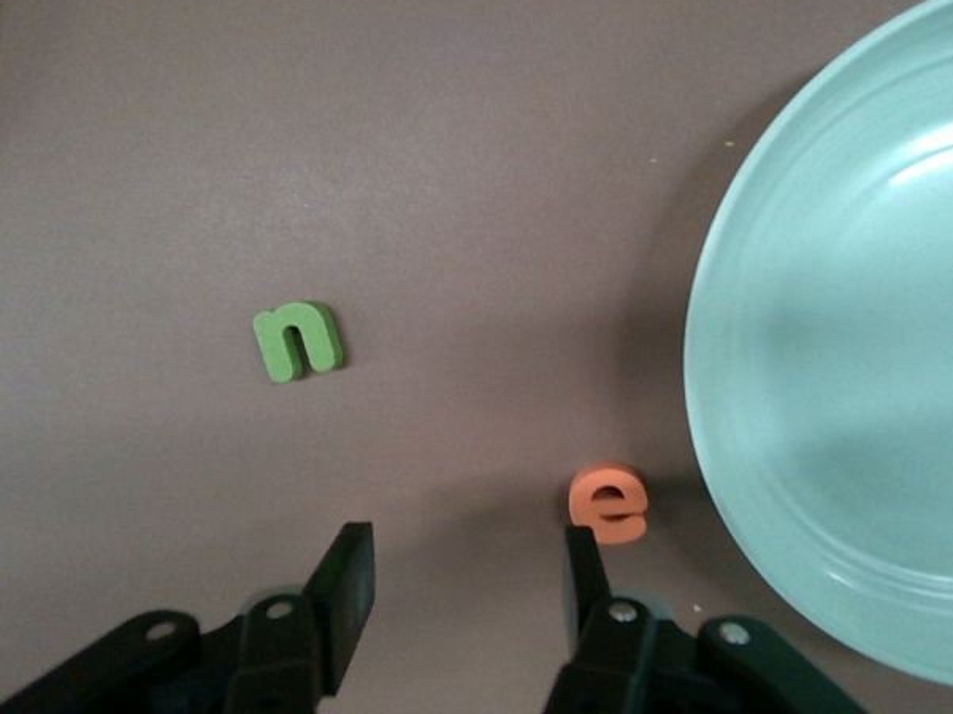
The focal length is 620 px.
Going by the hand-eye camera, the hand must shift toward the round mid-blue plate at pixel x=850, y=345 up.
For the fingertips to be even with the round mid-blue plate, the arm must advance 3 cm.
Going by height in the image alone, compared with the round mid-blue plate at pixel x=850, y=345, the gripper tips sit lower.
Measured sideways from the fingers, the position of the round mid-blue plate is 12 cm to the right.
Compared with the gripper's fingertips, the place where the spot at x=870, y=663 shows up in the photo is lower.
